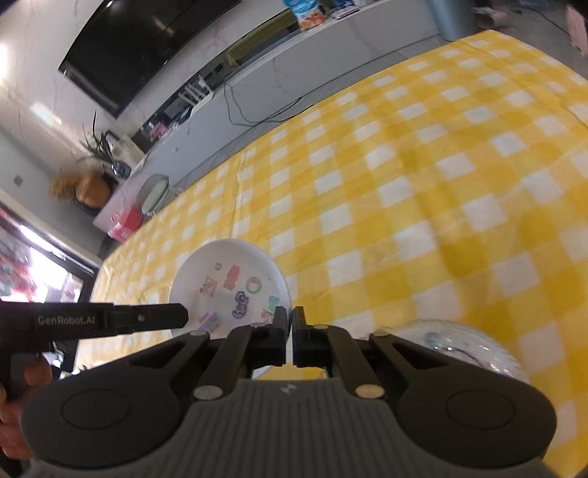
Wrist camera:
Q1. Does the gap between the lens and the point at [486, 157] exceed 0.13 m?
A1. yes

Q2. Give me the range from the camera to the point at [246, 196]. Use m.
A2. The depth is 0.374 m.

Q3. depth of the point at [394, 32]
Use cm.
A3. It's roughly 105.8 cm from the lens.

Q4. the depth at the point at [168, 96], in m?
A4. I'd say 1.550 m.

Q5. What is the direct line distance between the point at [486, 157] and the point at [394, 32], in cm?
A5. It's about 143.4 cm.

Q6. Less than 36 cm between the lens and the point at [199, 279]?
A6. yes

